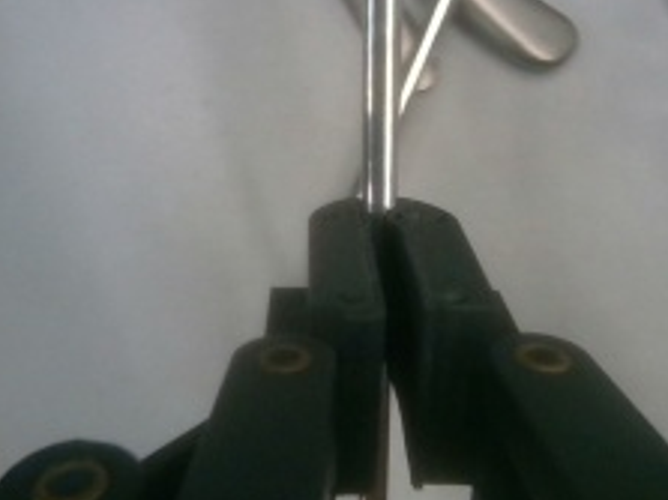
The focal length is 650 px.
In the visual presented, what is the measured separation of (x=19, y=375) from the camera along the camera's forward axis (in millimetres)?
168

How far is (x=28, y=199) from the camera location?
0.17 metres

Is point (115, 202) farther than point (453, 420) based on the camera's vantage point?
Yes

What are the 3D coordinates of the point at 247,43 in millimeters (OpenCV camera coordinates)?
(-24, -57, 177)

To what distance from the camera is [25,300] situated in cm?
17.0

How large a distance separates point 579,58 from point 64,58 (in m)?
0.14

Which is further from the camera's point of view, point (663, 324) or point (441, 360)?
point (663, 324)

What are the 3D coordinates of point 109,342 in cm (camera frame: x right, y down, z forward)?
(-5.8, 2.4, 16.9)

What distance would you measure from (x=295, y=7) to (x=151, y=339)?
9.9cm

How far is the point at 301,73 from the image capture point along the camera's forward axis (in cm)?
17.7

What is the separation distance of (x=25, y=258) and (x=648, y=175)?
6.64 inches

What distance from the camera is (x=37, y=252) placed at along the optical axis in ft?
0.56

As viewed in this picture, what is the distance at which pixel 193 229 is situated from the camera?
0.565 ft

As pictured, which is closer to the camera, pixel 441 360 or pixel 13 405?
pixel 441 360

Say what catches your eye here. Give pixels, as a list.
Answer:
- thin metal utensil handle (378, 28)

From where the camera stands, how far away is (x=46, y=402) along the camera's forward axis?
0.17 m

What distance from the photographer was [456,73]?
178 mm

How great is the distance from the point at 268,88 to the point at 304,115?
1.2 centimetres
